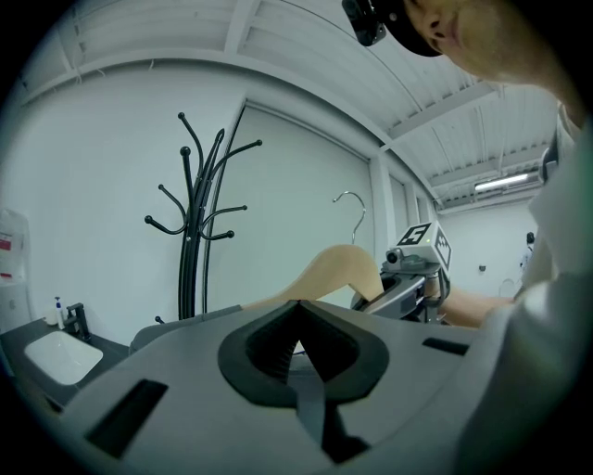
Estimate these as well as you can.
(1) Locate the rack and estimate the distance from the camera (cm).
Solution: (193, 242), 35.0 centimeters
(2) What is the depth value of the surface at (342, 241) in cm? Use a full sentence.
Solution: In camera coordinates, the surface at (342, 241) has a depth of 119.7 centimeters.
(3) Which is nearer to the camera, would you say: the surface at (257, 290) or the surface at (355, 148)? Use a full sentence.
Solution: Depth-wise, of the surface at (257, 290) and the surface at (355, 148), the nearer is the surface at (257, 290).
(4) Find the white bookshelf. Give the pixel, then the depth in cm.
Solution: This image doesn't seem to have a white bookshelf in it.
